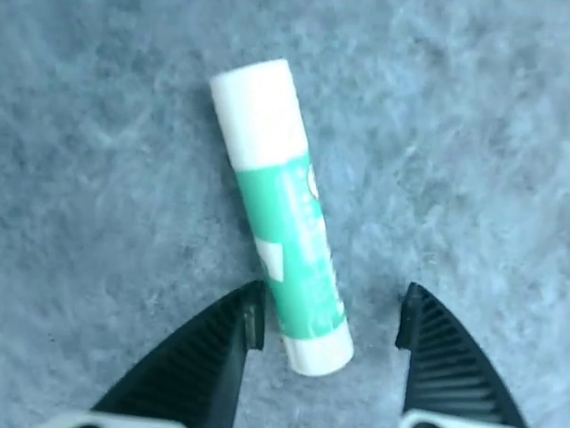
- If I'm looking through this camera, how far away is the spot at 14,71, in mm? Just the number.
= 112
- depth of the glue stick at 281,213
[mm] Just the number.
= 106
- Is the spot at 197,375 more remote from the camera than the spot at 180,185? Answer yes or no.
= No
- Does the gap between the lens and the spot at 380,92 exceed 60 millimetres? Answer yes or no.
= Yes
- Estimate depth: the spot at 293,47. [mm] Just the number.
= 109
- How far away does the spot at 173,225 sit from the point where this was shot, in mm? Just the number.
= 125
